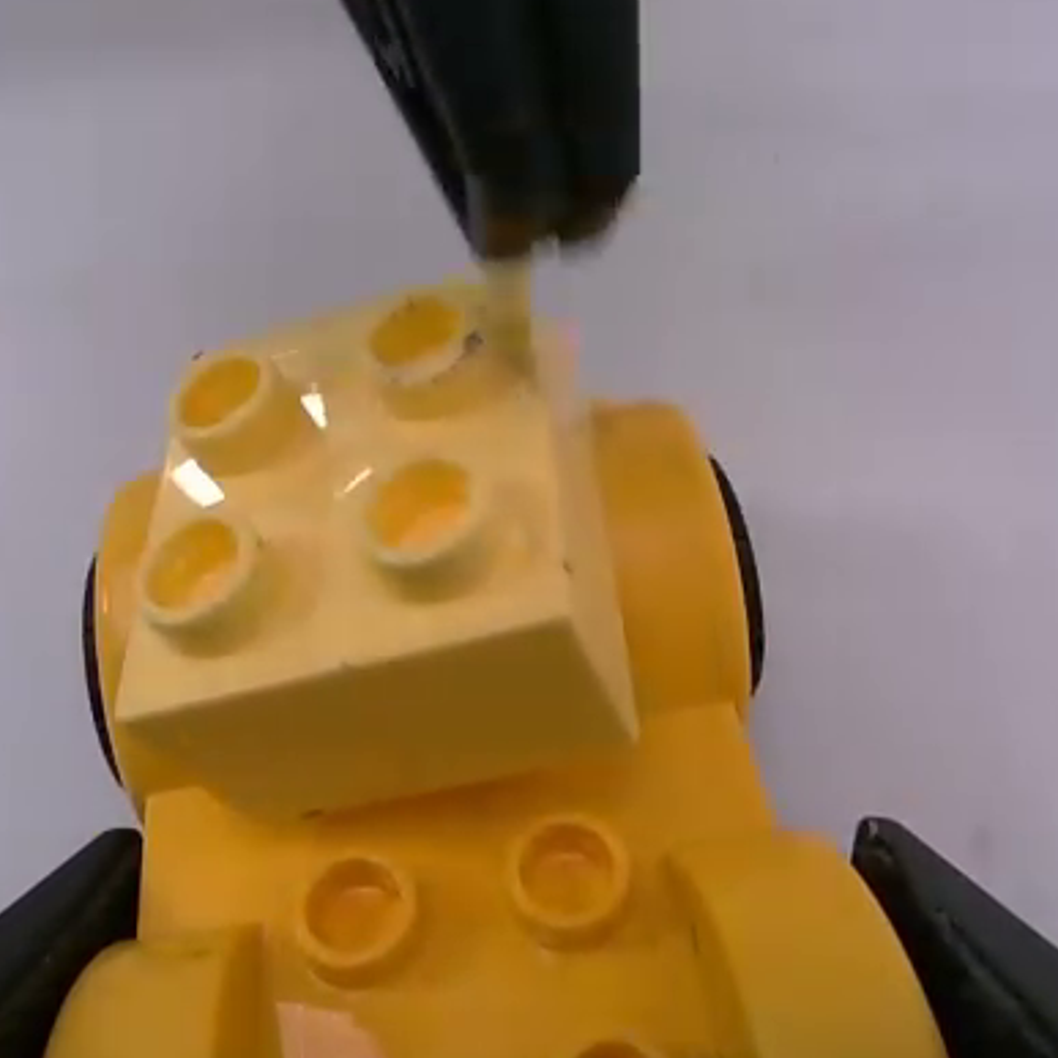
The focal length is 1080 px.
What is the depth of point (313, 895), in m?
0.080
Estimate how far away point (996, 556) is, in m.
0.124
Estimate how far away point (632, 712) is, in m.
0.083
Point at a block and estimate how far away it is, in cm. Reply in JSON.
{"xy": [381, 619], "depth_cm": 7.2}
